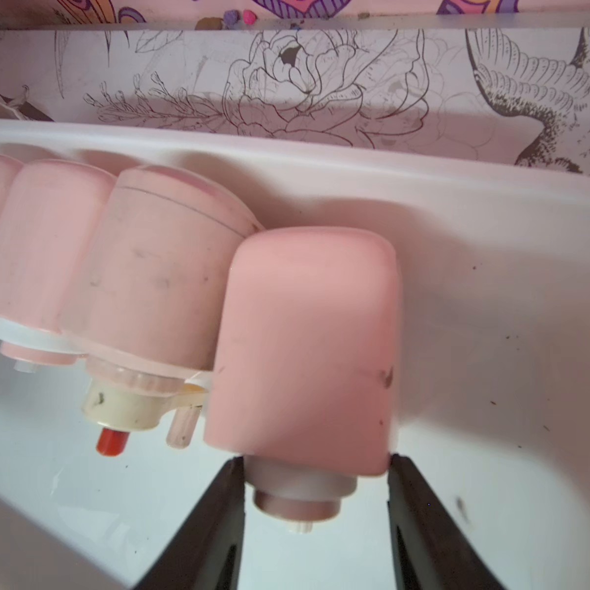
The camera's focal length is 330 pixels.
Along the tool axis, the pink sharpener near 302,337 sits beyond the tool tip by 8 millimetres.
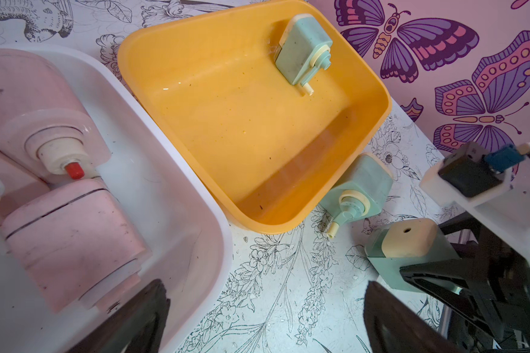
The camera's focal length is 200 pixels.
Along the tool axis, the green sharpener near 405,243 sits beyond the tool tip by 116 millimetres.
